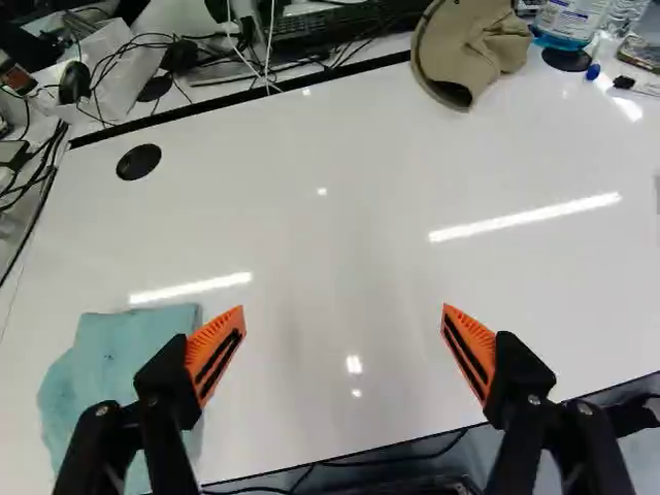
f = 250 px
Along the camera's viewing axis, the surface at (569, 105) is 14.8 inches out.
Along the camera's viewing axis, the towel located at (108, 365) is 10.3 inches out.
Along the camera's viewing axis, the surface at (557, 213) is 12.0 inches out.
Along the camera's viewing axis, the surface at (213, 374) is 5.5 inches out.
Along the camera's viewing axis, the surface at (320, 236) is 13.1 inches out.
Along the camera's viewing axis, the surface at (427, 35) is 18.3 inches out.
